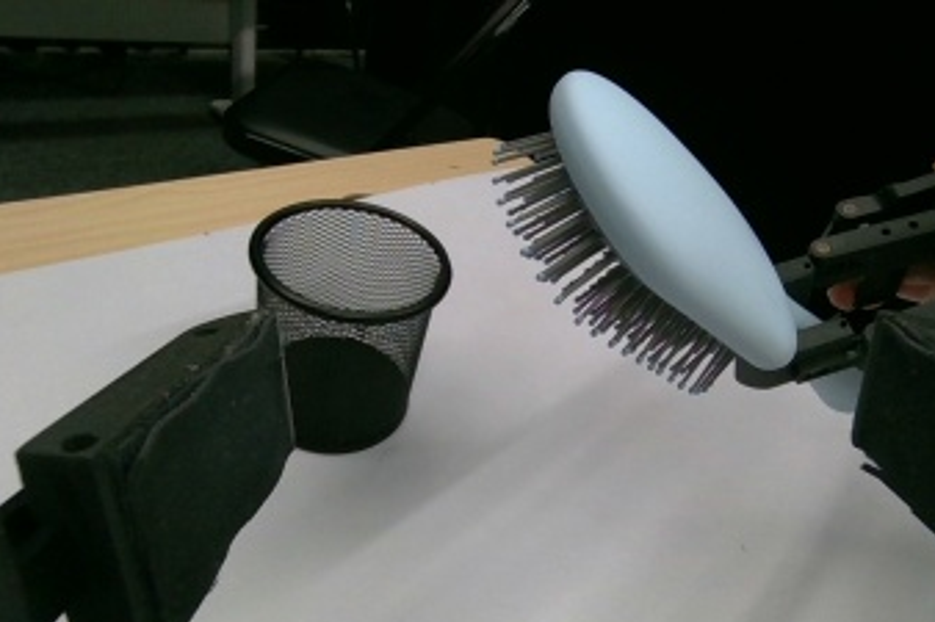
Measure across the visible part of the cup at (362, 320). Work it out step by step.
Real size: about 12.3 cm
Endpoints: (335, 199), (388, 434)
Apparent size = sqrt((388 - 335)^2 + (434 - 199)^2) = 241 px
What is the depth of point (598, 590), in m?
0.297
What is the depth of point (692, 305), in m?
0.160
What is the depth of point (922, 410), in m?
0.079
